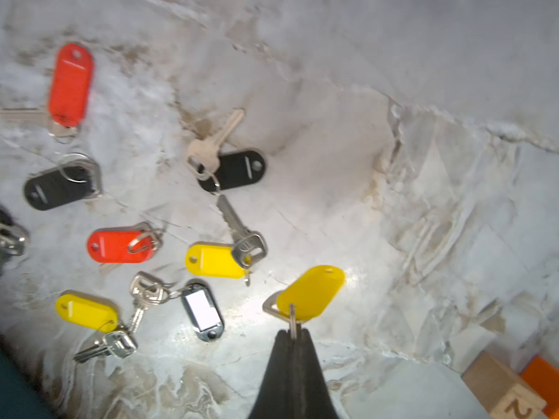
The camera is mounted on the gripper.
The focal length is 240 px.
### Which is nearer to us in this shot, the surface at (35, 353) or the wooden block located at (504, 392)? Tell me briefly.
Going with the wooden block located at (504, 392).

### In the actual world, the surface at (407, 333) is how far from the wooden block located at (504, 392)? Tell me briefly.
2.7 inches or so.

### what is distance of the surface at (285, 263) to the camera
Tell me briefly.
Somewhere near 7.1 inches.

### Which is the more faraway one, the surface at (346, 85) or the surface at (407, 333)? Answer in a sentence.
The surface at (407, 333) is the farther one.

### How far are the surface at (285, 263) and the surface at (457, 362) from each other? Answer in a sentence.
It's about 6.4 inches.

### Which of the surface at (62, 395) and the surface at (422, 39) is the camera farther from? Answer in a sentence.
The surface at (62, 395) lies farther out.

